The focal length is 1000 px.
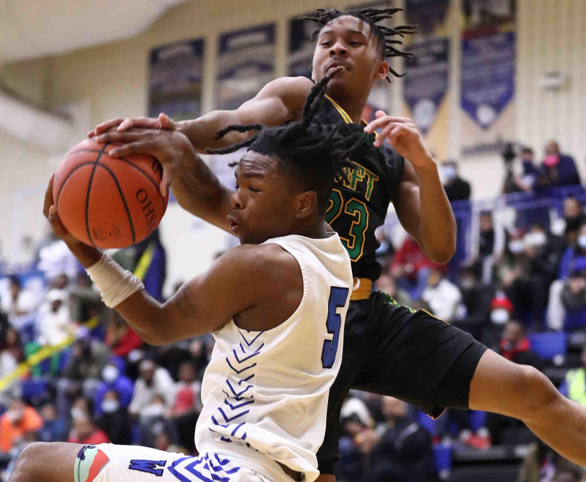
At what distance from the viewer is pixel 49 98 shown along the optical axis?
20.2m

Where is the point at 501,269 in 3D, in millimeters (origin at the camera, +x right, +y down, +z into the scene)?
(2351, 325, 11281)

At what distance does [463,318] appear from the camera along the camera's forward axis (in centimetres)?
1075

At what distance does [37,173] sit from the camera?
65.3 feet

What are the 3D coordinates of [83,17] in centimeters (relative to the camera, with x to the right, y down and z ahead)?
(-375, -401, 1786)

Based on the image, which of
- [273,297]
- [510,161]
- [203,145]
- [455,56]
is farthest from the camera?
[455,56]

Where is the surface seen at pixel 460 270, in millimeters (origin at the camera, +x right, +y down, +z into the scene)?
(1977, 348, 11810)

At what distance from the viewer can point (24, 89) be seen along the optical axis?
20.1 metres

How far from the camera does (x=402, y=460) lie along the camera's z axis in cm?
907

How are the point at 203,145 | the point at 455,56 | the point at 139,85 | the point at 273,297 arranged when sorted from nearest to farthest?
the point at 273,297
the point at 203,145
the point at 455,56
the point at 139,85

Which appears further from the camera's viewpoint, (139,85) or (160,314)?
(139,85)

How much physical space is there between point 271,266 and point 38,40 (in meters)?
16.8

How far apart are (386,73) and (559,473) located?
189 inches

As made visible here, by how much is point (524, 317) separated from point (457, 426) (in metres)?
1.61

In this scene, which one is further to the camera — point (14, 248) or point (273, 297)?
point (14, 248)

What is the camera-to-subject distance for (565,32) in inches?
584

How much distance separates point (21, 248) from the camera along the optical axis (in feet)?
63.9

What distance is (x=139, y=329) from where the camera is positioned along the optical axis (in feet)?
10.5

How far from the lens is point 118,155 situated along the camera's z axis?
10.9 feet

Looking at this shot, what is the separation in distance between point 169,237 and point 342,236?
1427 cm

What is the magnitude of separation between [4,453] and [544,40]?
9613mm

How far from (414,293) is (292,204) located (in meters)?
8.96

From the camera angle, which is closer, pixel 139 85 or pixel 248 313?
pixel 248 313
